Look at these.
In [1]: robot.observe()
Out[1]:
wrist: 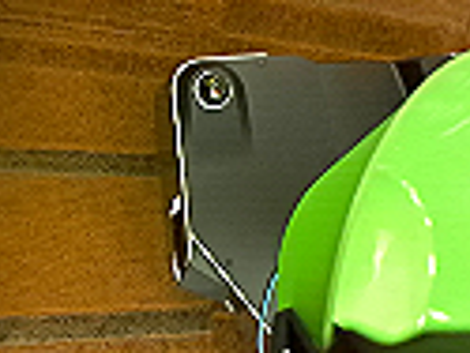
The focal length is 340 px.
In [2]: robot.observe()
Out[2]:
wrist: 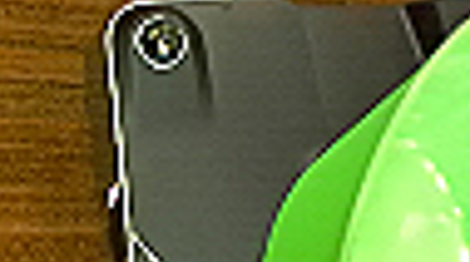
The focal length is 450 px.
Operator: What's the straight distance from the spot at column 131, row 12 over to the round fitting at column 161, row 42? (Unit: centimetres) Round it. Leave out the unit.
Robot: 5
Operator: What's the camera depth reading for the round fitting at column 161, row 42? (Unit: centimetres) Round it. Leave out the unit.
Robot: 49
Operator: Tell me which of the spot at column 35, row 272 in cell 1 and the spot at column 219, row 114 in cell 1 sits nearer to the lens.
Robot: spot at column 219, row 114 in cell 1
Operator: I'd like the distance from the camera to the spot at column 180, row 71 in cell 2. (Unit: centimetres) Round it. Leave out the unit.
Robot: 49
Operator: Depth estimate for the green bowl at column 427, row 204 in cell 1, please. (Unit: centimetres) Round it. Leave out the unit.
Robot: 18
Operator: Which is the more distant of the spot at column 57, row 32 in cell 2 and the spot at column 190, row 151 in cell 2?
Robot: spot at column 57, row 32 in cell 2
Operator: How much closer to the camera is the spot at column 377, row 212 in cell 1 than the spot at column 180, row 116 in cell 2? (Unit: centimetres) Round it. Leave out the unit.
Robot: 30
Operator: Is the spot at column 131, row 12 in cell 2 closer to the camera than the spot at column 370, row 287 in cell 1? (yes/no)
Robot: no
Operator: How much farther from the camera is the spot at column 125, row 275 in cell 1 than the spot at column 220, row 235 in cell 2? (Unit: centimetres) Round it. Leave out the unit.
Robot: 25
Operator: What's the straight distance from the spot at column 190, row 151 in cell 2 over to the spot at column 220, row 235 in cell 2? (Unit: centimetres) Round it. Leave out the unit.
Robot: 9
